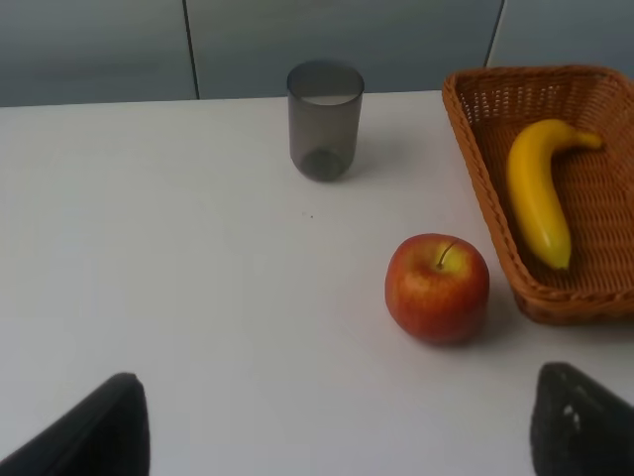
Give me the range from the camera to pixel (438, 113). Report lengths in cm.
67.6

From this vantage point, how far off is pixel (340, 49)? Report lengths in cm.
72.0

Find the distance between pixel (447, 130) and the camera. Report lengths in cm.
65.7

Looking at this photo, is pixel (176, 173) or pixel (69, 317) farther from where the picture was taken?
pixel (176, 173)

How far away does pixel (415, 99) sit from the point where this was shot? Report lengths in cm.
69.1

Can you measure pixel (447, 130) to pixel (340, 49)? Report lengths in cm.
17.0

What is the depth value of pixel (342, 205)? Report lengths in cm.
57.6

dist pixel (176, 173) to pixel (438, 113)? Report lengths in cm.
29.6

